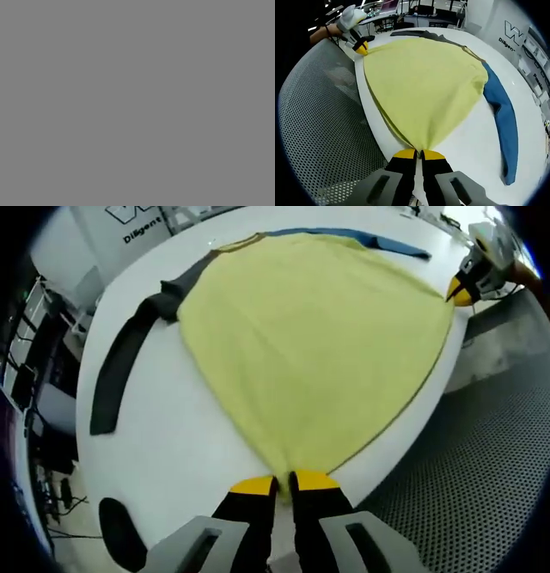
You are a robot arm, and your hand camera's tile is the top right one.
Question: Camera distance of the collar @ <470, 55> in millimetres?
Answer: ~284 mm

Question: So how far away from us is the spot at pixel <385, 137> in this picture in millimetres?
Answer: ~128 mm

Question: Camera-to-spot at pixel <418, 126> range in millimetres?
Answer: ~139 mm

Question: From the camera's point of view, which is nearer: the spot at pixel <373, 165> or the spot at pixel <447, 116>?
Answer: the spot at pixel <373, 165>

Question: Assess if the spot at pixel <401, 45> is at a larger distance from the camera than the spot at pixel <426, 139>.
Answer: yes

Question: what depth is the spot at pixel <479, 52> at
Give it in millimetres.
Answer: ~340 mm

